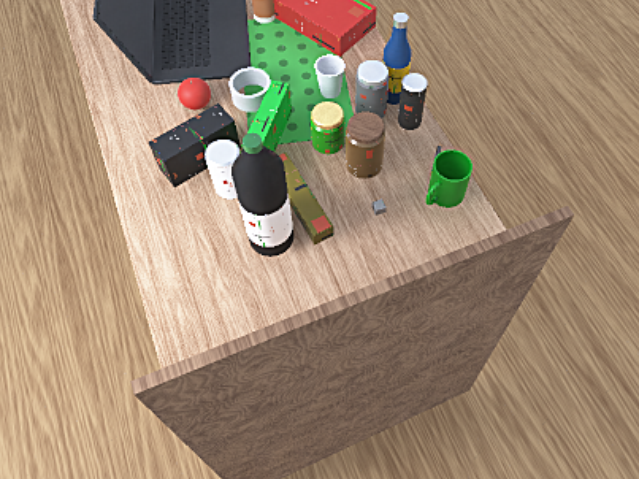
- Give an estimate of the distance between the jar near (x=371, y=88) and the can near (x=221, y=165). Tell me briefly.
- Close to 36 centimeters.
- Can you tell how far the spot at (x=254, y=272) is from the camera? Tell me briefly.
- Roughly 121 centimeters.
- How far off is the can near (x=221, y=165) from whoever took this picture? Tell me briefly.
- Depth: 119 centimeters.
